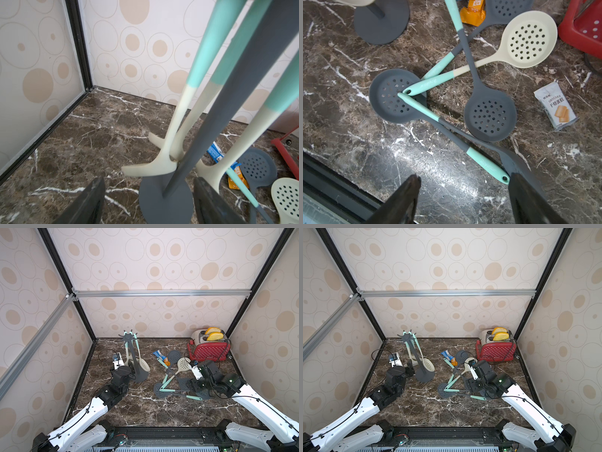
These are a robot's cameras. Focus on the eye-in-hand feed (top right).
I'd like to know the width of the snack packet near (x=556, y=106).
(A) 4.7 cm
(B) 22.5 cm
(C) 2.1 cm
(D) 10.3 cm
A
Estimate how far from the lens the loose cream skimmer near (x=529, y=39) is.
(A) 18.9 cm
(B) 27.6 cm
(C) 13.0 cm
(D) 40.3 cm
B
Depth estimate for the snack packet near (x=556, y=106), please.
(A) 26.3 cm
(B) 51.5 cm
A
